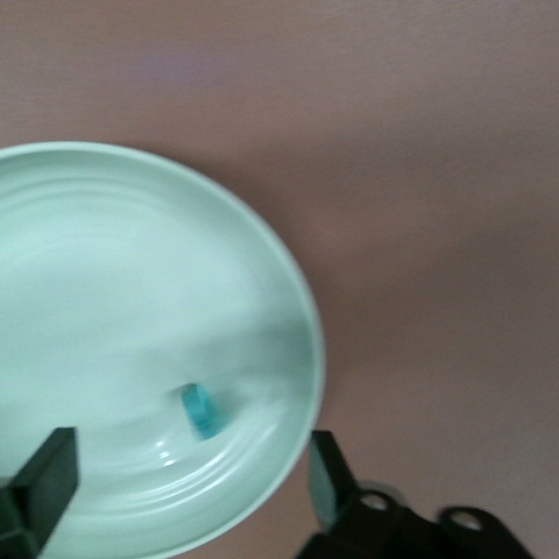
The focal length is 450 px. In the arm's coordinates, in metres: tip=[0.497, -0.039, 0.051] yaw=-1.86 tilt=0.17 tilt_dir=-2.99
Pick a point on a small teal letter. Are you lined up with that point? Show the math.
Small teal letter: pixel (199, 411)
Where the gripper would land: (194, 376)
Error right in the picture ≈ 0.002 m
Error up in the picture ≈ -0.014 m
Picture right, in the arm's axes = (cos(yaw), sin(yaw)) = (cos(-1.86), sin(-1.86)) = (-0.285, -0.958)
Picture up, in the arm's axes = (-sin(yaw), cos(yaw)) = (0.958, -0.285)
Move = error right × picture right + error up × picture up = 0.002 × (-0.285, -0.958) + (-0.014) × (0.958, -0.285) = (-0.014, 0.002) m
Goal = tip + move = (0.497, -0.039) + (-0.014, 0.002) = (0.483, -0.037) m
Length of the move = √((-0.014)² + 0.002²) = 0.014 m
Lined up (within 0.02 m)? 0.014 < 0.02, so yes
